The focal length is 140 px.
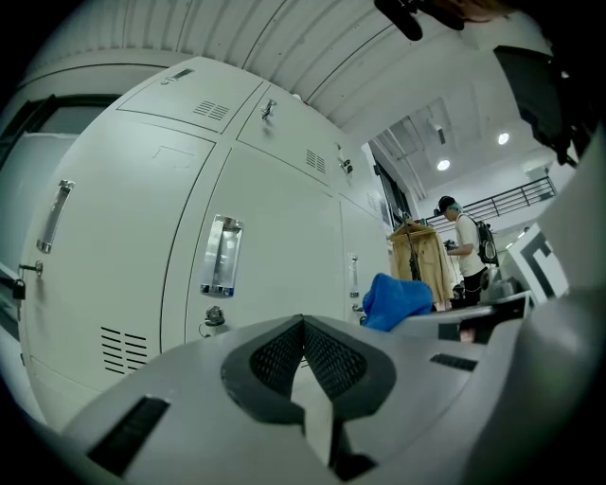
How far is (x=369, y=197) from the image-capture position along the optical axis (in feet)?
1.752

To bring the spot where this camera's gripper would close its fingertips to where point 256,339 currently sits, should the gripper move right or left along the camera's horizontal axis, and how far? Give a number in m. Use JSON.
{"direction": "left", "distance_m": 0.034}

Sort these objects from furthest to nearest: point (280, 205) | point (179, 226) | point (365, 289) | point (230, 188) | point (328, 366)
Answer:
point (365, 289)
point (280, 205)
point (230, 188)
point (179, 226)
point (328, 366)

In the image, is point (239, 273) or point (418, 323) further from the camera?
point (239, 273)

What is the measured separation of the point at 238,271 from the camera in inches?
7.54

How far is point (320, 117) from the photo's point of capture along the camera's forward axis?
50.0 cm

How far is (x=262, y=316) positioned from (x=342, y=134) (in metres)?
0.779

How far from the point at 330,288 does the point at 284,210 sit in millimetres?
183

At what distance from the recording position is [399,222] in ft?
11.475

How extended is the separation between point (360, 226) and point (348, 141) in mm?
484

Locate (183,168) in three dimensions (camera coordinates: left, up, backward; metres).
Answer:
(0.185, 0.117, -0.169)

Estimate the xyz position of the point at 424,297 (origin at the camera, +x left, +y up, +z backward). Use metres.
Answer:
(-0.115, -0.051, -0.105)

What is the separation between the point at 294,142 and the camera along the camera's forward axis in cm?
34.0

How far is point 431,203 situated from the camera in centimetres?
501.7

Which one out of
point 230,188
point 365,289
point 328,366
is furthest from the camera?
point 365,289

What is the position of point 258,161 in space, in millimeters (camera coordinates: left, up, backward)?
(89, 164, -257)

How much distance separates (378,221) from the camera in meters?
0.523

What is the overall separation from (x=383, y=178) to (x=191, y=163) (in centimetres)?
509.3

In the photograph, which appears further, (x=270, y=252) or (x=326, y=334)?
(x=270, y=252)

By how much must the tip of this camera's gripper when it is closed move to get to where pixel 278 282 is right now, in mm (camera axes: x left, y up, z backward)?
(46, -10, -114)

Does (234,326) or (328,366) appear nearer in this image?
(328,366)

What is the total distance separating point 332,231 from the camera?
13.13 inches

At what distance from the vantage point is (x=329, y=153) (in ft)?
1.435

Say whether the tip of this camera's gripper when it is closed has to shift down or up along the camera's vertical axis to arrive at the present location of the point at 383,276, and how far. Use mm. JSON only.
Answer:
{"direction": "up", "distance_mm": 22}

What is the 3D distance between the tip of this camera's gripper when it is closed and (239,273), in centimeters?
12.8

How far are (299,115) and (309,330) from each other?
0.606 metres

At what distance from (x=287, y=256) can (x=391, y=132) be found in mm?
5337
